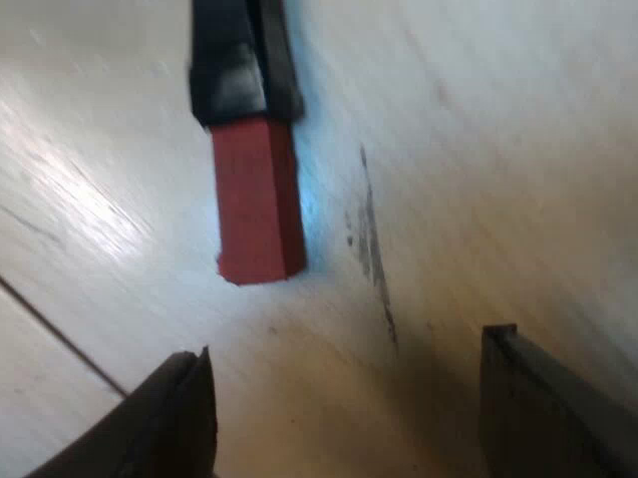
Tell me how far into the scene the surface at (x=412, y=30) sits, measured from the camera. Reply in plain English.
0.198 m or so.
How far back from the lens is the surface at (x=594, y=295)? Reply in plain English.
Around 0.203 m.
What depth does the camera see the surface at (x=573, y=40) at? Reply in plain English.
Estimated at 0.197 m.
Guess how far the surface at (x=449, y=429) is from the lens. Reply in plain English.
It's roughly 0.207 m from the lens.
Along the viewing direction, how far away is the surface at (x=463, y=225)? Reply in plain English.
0.203 m, roughly.
Estimate the distance between the camera and the surface at (x=330, y=339). Reply in plain English.
Its depth is about 0.207 m.
How far is the surface at (x=95, y=173) from where the picture was taken? Reply in plain English.
Around 0.205 m.
